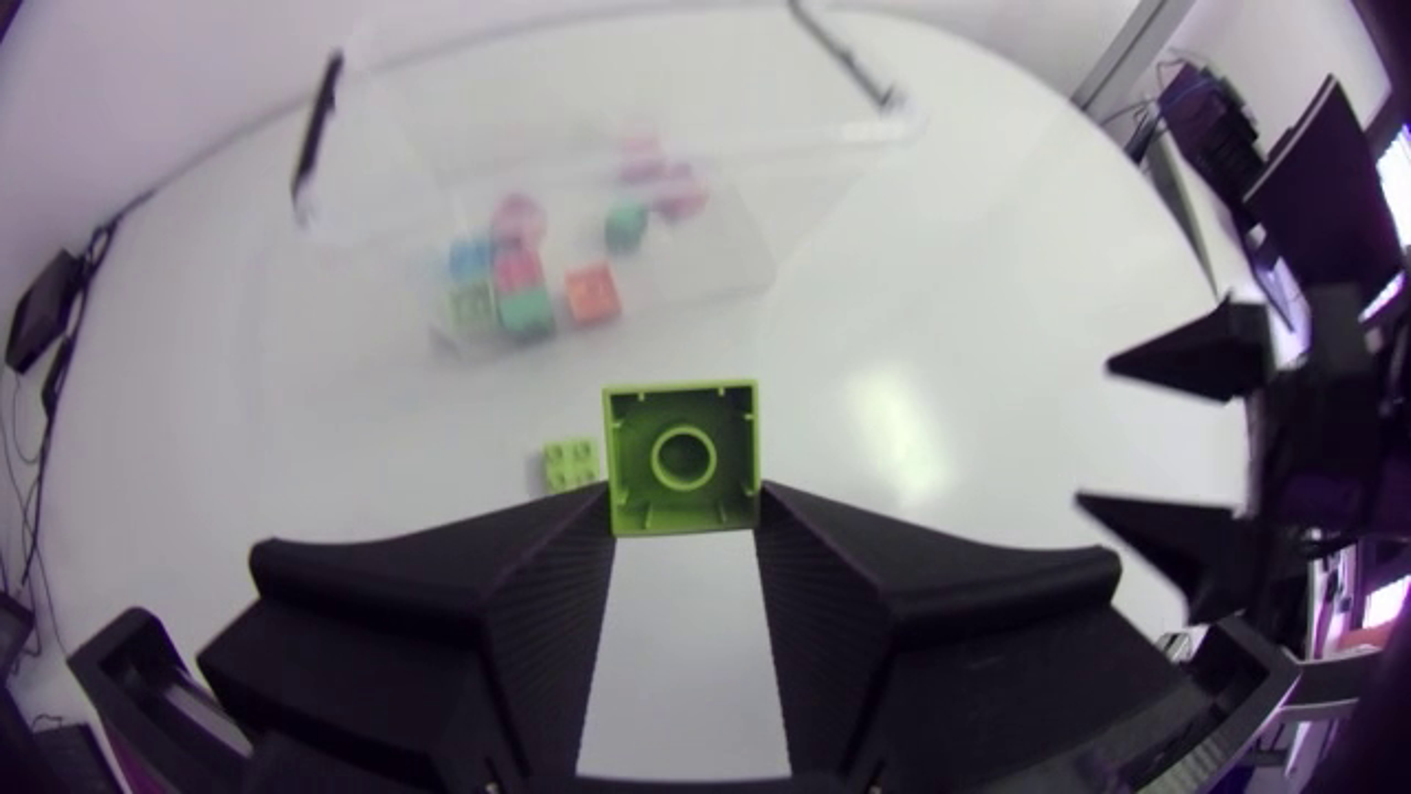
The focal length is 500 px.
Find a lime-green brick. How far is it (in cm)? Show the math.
Pixel: (682, 457)
Edges: (608, 462), (758, 454)
Size in the image = sqrt((758 - 608)^2 + (462 - 454)^2) = 150 px
Actual size: about 3.2 cm
Depth = focal length * actual size / size in the image = 500 * 3.2 / 150 = 10.7 cm
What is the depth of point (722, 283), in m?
0.323
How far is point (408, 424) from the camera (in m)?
0.289
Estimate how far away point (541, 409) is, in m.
0.303
